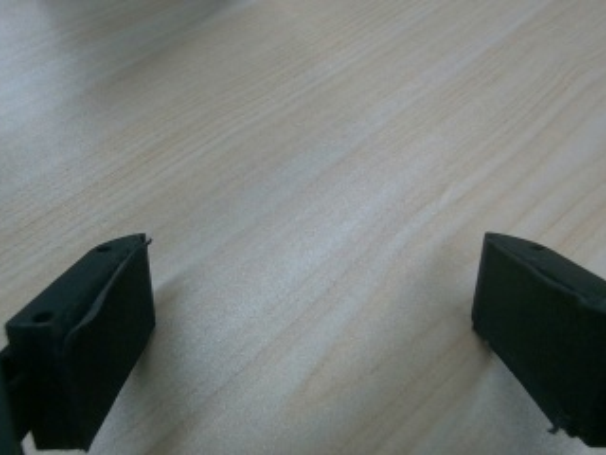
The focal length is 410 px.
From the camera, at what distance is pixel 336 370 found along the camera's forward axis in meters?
0.097

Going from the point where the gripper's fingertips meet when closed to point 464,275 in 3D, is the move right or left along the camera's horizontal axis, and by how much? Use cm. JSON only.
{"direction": "right", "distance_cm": 3.9}

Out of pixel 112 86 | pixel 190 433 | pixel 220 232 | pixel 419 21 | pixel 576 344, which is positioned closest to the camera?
pixel 576 344

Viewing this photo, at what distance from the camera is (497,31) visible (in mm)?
167

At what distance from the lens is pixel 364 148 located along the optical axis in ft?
0.433

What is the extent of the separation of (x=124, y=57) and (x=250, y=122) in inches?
2.29

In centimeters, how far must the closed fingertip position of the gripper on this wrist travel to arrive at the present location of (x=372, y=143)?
4.4

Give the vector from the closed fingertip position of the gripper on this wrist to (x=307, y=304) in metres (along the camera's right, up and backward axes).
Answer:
(-0.003, -0.012, 0.009)

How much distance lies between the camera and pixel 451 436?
9.1cm

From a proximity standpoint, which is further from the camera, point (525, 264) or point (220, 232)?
point (220, 232)

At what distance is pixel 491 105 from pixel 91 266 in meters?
0.136

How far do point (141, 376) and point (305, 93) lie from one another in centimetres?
10.3

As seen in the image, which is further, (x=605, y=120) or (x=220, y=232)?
(x=605, y=120)

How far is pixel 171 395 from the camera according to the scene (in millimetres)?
91

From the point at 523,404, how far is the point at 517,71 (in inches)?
4.67

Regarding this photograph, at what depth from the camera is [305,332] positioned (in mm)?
101

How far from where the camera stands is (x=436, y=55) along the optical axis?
157mm

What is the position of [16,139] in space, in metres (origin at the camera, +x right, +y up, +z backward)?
(-0.092, 0.028, -0.126)

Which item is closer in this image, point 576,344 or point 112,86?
point 576,344

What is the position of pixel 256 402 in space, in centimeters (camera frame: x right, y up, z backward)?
(-1.1, -4.0, -9.2)

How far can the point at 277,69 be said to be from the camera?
150 mm

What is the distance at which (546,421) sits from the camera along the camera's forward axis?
0.094m

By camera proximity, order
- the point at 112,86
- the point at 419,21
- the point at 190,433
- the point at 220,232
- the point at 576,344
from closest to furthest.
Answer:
1. the point at 576,344
2. the point at 190,433
3. the point at 220,232
4. the point at 112,86
5. the point at 419,21

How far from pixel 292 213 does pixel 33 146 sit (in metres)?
0.085

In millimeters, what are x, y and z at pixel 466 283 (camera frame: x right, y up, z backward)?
(43, -15, -110)

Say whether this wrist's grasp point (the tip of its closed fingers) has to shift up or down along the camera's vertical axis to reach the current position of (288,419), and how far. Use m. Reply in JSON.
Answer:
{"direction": "down", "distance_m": 0.035}

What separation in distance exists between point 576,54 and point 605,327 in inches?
5.68
